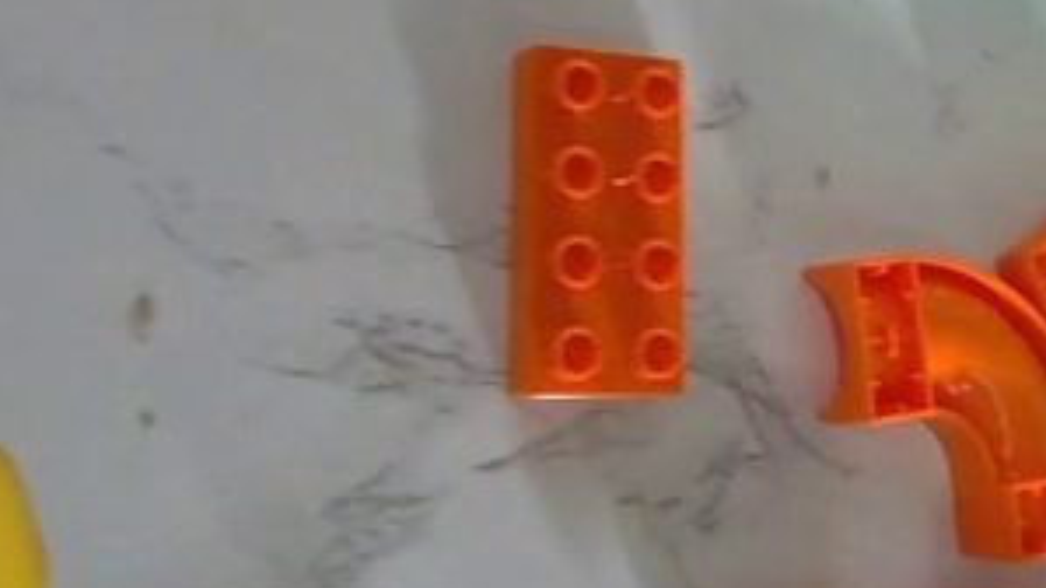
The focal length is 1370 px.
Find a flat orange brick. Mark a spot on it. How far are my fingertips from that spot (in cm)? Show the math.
Where the fingertips would meet: at (722, 526), depth ~ 9.5 cm
Flat orange brick: at (599, 222), depth ~ 25.1 cm
Ahead = object depth - fingertip depth = 25.1 - 9.5 = 15.6 cm
Right of the fingertips ~ -2.1 cm
Down from the fingertips ~ -0.7 cm
Distance = sqrt(ahead**2 + right**2 + down**2) = sqrt(15.6**2 + (-2.1)**2 + (-0.7)**2) = 15.8 cm
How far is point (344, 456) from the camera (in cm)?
23.1
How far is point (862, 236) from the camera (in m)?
0.291
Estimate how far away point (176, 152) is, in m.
0.226
